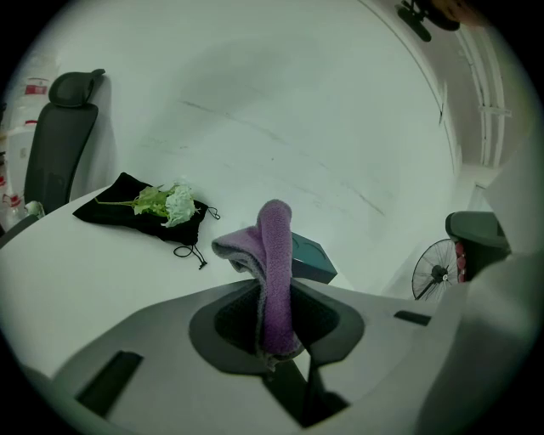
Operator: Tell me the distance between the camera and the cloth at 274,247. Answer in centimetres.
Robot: 10.0 cm
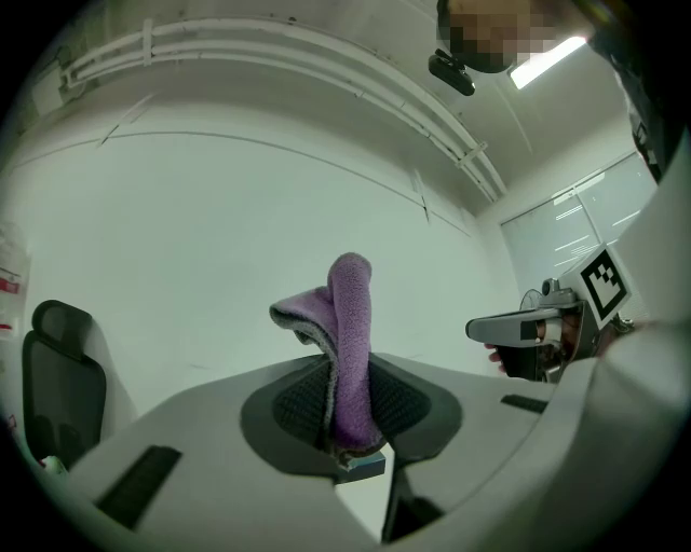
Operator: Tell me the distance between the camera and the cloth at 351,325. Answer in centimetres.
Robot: 10.5 cm
